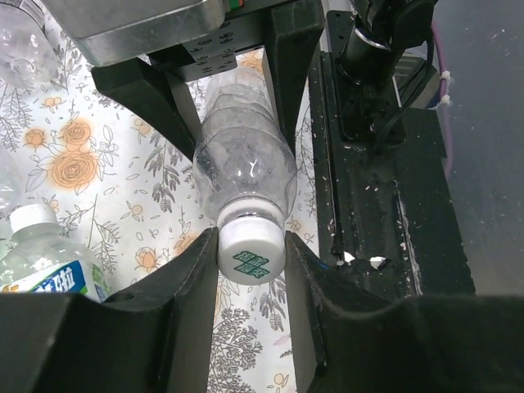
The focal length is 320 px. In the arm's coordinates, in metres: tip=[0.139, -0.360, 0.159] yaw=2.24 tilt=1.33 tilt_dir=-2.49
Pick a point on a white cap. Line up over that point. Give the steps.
White cap: at (251, 246)
Where the gripper would land: (252, 238)
Error right in the image ~ -0.002 m
Error up in the image ~ -0.010 m
Image right, in the arm's axes = (cos(yaw), sin(yaw)) = (cos(2.24), sin(2.24)) = (-0.620, 0.784)
Image up, in the arm's axes = (-sin(yaw), cos(yaw)) = (-0.784, -0.620)
Move = error right * image right + error up * image up = -0.002 * (-0.620, 0.784) + (-0.010) * (-0.784, -0.620) = (0.009, 0.005) m
Target = tip + move = (0.139, -0.360) + (0.009, 0.005) = (0.148, -0.355) m
Length of the move = sqrt(0.009**2 + 0.005**2) = 0.010 m
Lined up to begin with (within 0.02 m)? 0.010 < 0.02, so yes
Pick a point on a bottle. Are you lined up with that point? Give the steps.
Bottle: at (244, 165)
Where the gripper would land: (252, 238)
Error right in the image ~ -0.005 m
Error up in the image ~ 0.032 m
Image right, in the arm's axes = (cos(yaw), sin(yaw)) = (cos(2.24), sin(2.24)) = (-0.620, 0.784)
Image up, in the arm's axes = (-sin(yaw), cos(yaw)) = (-0.784, -0.620)
Move = error right * image right + error up * image up = -0.005 * (-0.620, 0.784) + 0.032 * (-0.784, -0.620) = (-0.022, -0.024) m
Target = tip + move = (0.139, -0.360) + (-0.022, -0.024) = (0.117, -0.384) m
Length of the move = sqrt((-0.022)**2 + (-0.024)**2) = 0.033 m
Lined up (within 0.02 m)? 0.033 >= 0.02, so no
